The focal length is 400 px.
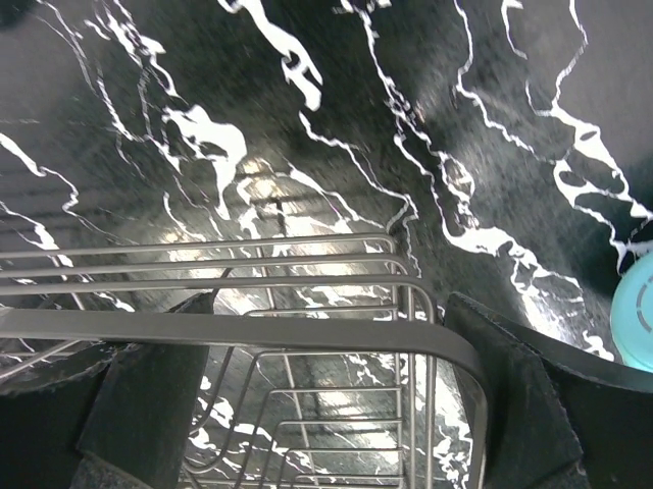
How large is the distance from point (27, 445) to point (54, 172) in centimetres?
18.9

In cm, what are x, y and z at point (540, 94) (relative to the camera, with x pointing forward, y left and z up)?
(16.4, -8.7, 6.4)

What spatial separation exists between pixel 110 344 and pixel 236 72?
12.7 centimetres

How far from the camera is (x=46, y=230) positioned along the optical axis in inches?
8.85

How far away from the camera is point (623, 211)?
186 millimetres

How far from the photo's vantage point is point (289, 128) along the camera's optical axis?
18.2cm

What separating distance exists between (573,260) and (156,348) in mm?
197

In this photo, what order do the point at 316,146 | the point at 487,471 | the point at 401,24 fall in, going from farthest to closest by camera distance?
the point at 316,146 → the point at 401,24 → the point at 487,471

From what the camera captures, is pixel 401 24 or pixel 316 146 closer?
pixel 401 24

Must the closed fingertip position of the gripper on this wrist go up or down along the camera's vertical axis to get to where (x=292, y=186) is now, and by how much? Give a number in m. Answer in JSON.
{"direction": "up", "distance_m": 0.050}

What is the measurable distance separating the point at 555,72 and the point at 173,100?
0.163 metres

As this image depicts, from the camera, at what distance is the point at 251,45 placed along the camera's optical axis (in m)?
0.166

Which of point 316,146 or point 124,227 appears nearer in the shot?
point 316,146

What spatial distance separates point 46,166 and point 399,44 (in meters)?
0.185

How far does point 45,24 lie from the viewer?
0.170 meters

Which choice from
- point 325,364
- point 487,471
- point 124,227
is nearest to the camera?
point 487,471

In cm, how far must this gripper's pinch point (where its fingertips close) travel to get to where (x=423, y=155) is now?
8.3

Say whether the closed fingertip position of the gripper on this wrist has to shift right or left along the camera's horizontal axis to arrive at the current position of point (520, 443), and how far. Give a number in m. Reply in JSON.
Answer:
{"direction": "right", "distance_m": 0.044}

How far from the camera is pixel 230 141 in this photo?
188 millimetres

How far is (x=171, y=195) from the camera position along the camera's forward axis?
20.5 cm

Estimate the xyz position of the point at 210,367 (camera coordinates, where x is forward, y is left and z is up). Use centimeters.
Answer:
(27.0, 8.1, -8.0)

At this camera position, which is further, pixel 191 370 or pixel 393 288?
pixel 393 288

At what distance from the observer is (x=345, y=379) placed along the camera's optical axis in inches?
10.35

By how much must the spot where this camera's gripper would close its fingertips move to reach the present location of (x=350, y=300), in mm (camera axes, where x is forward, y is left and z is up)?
(79, -13, -10)

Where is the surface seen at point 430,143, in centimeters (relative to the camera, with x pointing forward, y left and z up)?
(17.9, -4.5, 4.8)

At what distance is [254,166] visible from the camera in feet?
0.633

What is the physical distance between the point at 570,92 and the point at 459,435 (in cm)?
23.0
